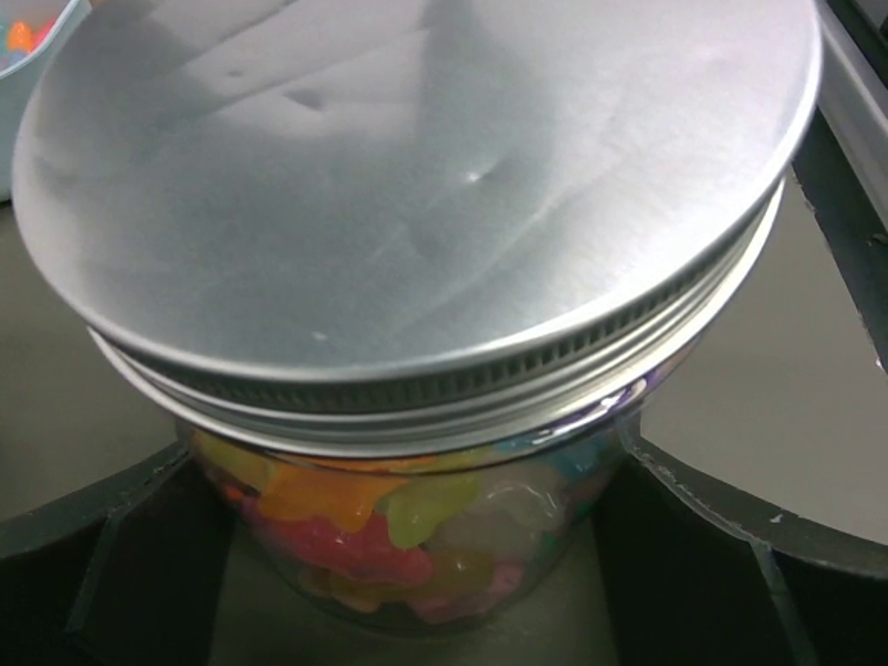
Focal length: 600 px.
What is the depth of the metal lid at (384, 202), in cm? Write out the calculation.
Actual span ≈ 6.8 cm
Edge pixels: (16, 202), (763, 202)
Span in the image = 763 - 16 = 747 px
Depth = focal length * actual span / span in the image = 600 * 6.8 / 747 = 5.5 cm
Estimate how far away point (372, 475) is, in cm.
7.1
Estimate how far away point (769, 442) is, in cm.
15.2
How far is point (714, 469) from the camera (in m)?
0.15
